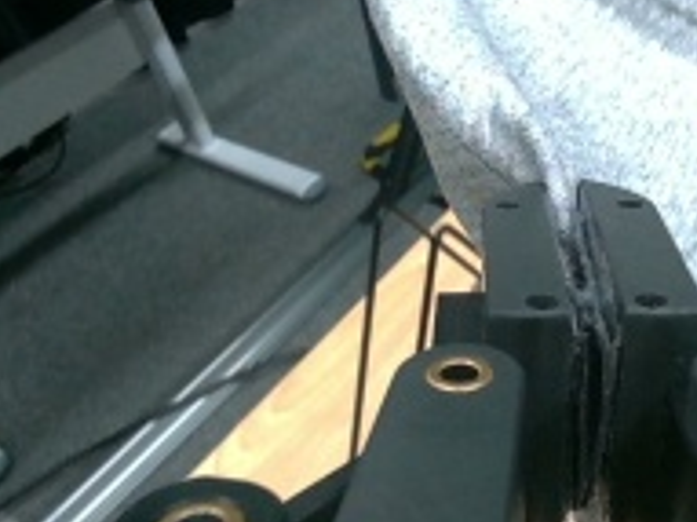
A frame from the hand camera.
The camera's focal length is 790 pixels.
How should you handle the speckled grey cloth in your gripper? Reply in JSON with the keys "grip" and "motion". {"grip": "firm enough that it does not slip", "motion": "move slowly and keep it from snagging on nearby parts"}
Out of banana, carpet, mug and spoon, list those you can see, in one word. Carpet
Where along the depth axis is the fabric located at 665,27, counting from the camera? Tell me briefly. From where the picture was taken, the fabric located at 665,27 is about 15.0 cm away.
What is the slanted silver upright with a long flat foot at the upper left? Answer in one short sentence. It is a leg of a desk or table.
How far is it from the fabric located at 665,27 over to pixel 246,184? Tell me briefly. Measured point to point, the fabric located at 665,27 and pixel 246,184 are 170.7 cm apart.
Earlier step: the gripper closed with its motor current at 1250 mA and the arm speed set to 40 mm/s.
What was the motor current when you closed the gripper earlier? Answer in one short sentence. The motor current was 1250 mA.
